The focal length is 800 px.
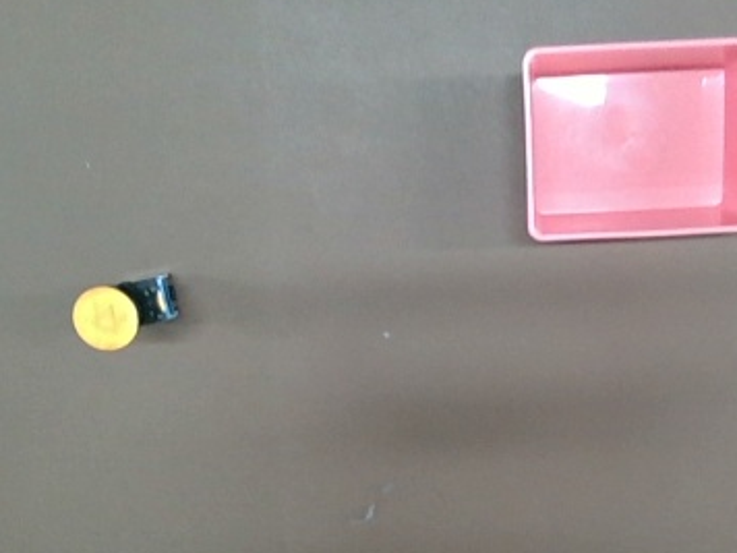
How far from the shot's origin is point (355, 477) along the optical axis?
1.904 ft

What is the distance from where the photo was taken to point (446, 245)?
21.55 inches

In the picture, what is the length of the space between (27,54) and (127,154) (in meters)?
0.088

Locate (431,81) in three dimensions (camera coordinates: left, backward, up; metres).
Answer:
(-0.042, -0.533, 0.127)

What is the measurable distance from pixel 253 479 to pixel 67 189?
0.782ft

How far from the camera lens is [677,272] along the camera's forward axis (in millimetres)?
530

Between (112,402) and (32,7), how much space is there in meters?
0.269

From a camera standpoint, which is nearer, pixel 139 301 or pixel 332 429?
pixel 139 301

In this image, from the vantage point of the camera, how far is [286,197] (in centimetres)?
55.6

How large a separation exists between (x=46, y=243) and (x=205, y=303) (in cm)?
11.6

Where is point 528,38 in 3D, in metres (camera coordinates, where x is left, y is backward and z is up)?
(-0.104, -0.521, 0.154)

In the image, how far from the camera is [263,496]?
591mm

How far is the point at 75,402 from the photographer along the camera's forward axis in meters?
0.597

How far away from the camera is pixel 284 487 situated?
588mm

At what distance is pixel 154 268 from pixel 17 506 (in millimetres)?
214

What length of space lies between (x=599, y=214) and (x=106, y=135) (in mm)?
332

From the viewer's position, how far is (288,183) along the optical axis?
55.5 cm

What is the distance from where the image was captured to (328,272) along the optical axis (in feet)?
1.838

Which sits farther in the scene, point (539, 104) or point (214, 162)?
point (214, 162)

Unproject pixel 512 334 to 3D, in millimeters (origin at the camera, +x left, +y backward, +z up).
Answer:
(-100, -551, -40)

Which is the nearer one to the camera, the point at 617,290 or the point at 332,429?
the point at 617,290
